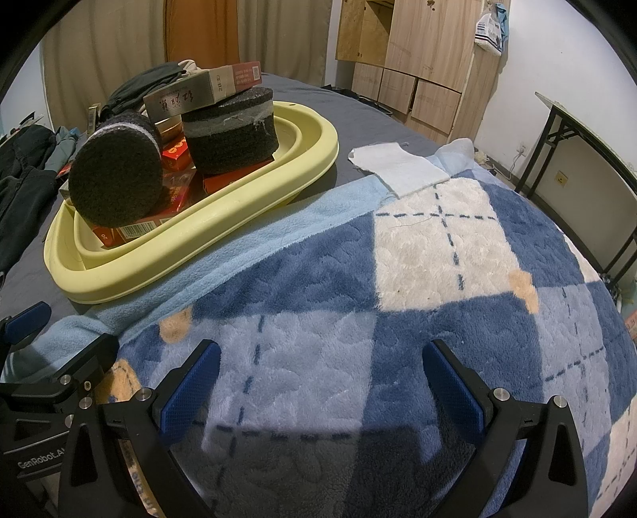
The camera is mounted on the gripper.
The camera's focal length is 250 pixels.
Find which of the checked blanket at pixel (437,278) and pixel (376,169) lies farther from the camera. pixel (376,169)
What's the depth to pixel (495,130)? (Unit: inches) 50.8 inches
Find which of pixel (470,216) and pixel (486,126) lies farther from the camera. pixel (486,126)
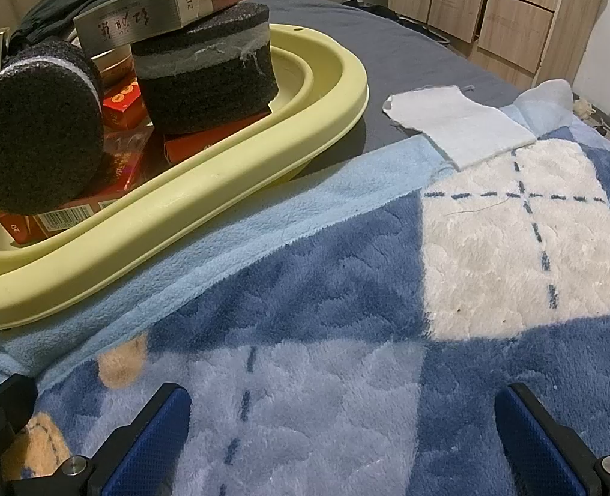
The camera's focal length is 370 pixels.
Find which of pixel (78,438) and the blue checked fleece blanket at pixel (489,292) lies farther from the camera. the blue checked fleece blanket at pixel (489,292)
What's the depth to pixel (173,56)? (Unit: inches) 6.6 inches
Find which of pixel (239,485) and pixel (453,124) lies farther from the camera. pixel (453,124)
